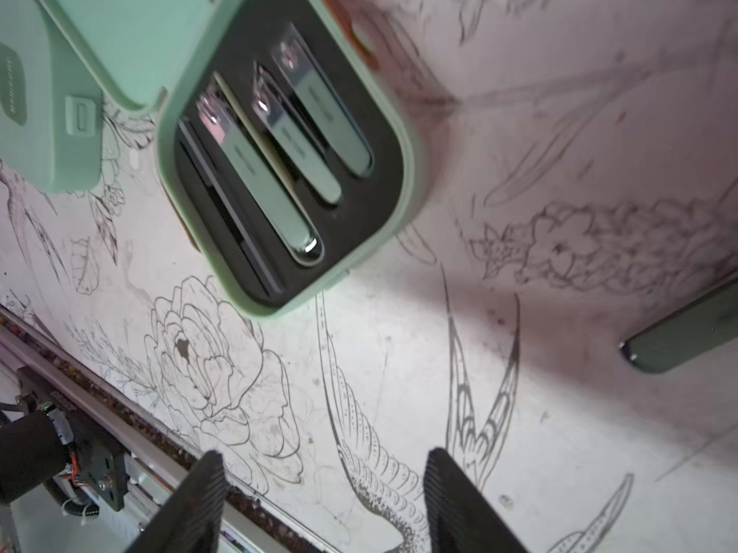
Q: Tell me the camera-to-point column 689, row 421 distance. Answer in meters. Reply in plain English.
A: Looks like 0.114 m.
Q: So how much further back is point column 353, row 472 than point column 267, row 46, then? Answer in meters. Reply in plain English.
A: 0.048 m more distance.
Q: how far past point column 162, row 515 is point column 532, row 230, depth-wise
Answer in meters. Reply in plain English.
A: Close to 0.051 m.
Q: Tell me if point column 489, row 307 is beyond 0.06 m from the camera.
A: Yes
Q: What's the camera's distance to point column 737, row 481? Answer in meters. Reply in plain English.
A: Close to 0.112 m.
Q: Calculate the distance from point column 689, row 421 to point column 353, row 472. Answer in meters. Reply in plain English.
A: Around 0.128 m.
